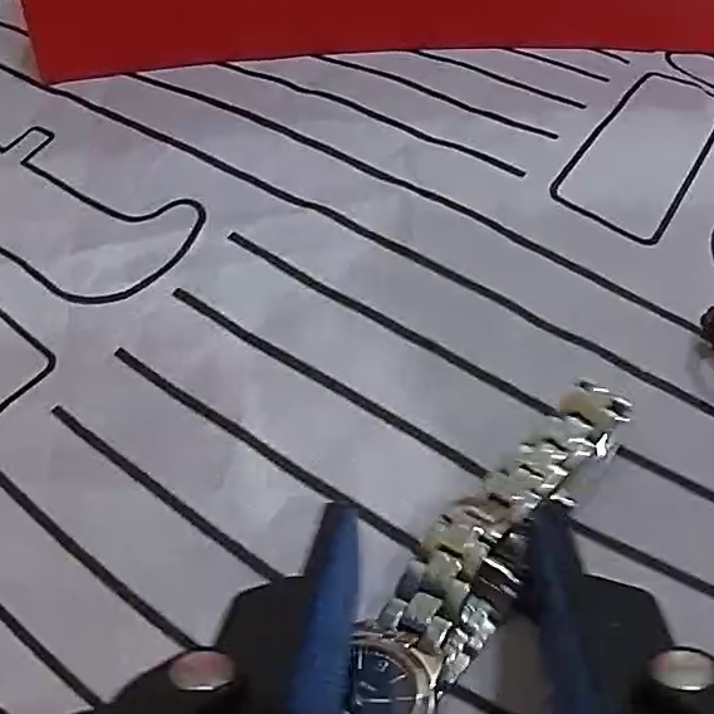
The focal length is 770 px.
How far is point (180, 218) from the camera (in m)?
0.17
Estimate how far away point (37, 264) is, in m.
0.16
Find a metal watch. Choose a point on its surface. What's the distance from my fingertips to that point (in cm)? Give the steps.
Where the fingertips would meet: pixel (437, 525), depth ~ 13.1 cm
Metal watch: pixel (463, 582), depth ~ 11.7 cm
Forward = object depth - fingertip depth = 11.7 - 13.1 = -1.4 cm
Right of the fingertips ~ 0.4 cm
Down from the fingertips ~ 0.6 cm
Distance = sqrt(forward**2 + right**2 + down**2) = sqrt((-1.4)**2 + 0.4**2 + 0.6**2) = 1.6 cm
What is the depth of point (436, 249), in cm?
17.2
